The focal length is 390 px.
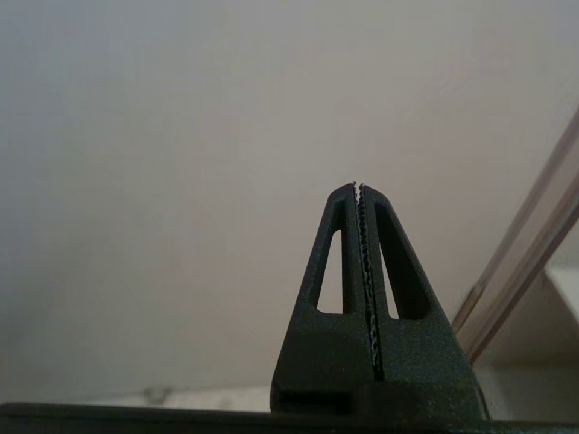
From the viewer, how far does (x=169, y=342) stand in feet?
2.307

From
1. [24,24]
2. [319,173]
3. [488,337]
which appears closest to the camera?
[24,24]

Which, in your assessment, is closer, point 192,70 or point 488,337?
point 192,70

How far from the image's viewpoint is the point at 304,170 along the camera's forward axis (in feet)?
1.545

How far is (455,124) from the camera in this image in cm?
43.6

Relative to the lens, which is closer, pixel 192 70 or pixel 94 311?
pixel 192 70

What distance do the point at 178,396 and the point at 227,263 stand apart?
398 mm

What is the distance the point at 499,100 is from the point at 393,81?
12.7 cm

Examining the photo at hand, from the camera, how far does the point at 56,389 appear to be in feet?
2.653

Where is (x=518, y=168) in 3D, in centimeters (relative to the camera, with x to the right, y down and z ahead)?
(29.9, -6.3, 48.5)

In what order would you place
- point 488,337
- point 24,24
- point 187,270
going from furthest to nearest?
point 488,337 > point 187,270 > point 24,24

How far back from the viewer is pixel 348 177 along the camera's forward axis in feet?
1.580

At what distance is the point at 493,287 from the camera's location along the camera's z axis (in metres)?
0.642

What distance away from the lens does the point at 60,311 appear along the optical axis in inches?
24.58

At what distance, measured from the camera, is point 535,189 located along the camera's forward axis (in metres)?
0.509

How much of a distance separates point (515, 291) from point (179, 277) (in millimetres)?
552

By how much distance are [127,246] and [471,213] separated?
47.7cm

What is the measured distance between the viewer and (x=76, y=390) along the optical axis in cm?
81.7

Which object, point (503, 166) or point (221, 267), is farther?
point (221, 267)

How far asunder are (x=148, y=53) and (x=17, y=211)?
0.270 m

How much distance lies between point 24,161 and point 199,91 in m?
0.214

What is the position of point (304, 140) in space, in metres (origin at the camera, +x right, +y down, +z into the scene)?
(0.018, -0.087, 0.443)

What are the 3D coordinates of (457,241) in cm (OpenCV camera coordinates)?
(25.6, 3.7, 57.7)
